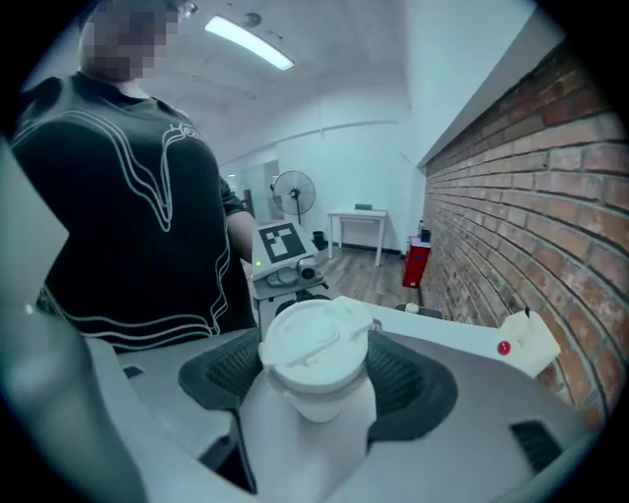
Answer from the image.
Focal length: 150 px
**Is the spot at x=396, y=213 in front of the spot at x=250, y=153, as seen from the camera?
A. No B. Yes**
B

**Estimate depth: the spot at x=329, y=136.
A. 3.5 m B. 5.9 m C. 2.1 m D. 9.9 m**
C

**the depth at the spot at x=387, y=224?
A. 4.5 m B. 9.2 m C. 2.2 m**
C

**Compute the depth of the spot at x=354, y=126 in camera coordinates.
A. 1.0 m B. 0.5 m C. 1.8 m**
C

